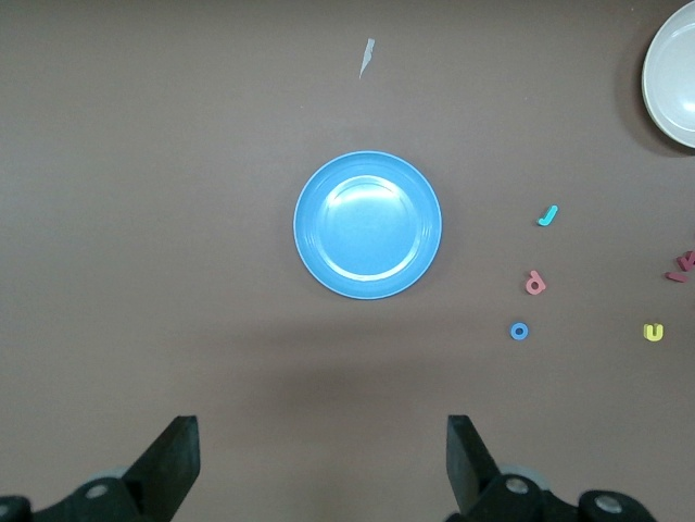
In the gripper's camera frame, the direction toward the blue plate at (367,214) is up.
The fingertips would come level with the blue plate after a forward move of 428 millimetres.
To line up with the blue plate, the gripper must shift right.
